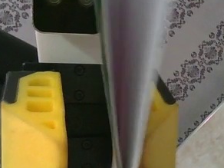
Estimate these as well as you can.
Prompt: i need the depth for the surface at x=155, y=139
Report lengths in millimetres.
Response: Depth: 114 mm.

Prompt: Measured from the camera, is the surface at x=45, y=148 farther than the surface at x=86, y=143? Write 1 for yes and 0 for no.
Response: 0

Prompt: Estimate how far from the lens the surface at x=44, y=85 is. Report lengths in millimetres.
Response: Looks like 148 mm.

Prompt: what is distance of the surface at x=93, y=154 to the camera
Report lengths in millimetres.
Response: 185 mm, roughly.

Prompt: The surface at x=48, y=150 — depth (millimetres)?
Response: Its depth is about 107 mm.

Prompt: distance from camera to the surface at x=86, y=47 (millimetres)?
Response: Close to 188 mm.

